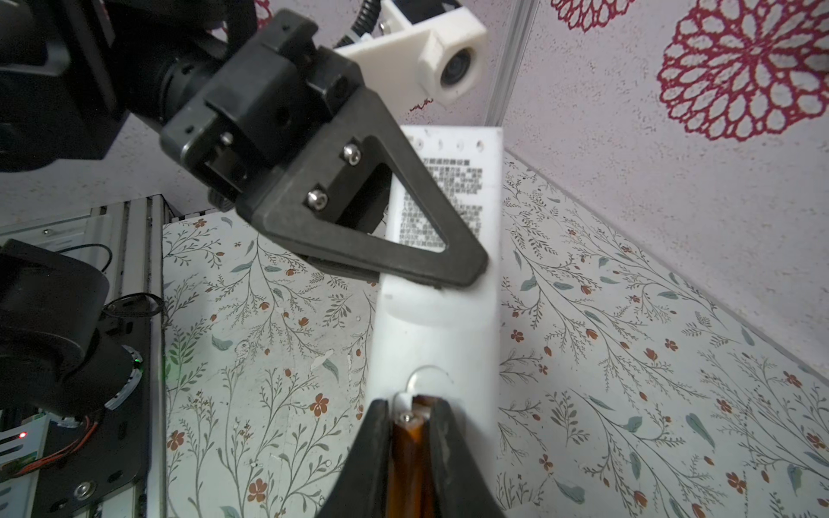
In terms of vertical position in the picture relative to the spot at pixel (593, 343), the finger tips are further down.
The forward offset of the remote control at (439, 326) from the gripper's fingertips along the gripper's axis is 22 mm.
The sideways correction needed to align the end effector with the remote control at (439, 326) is 12 mm right.
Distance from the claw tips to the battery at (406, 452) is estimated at 12 mm.
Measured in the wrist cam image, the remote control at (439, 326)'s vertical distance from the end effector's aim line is 16 mm up.
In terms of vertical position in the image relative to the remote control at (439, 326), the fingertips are further down.
